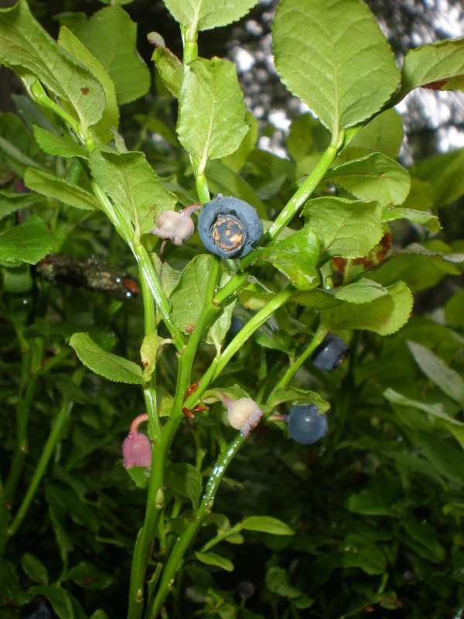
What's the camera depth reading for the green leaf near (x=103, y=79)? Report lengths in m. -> 0.113 meters
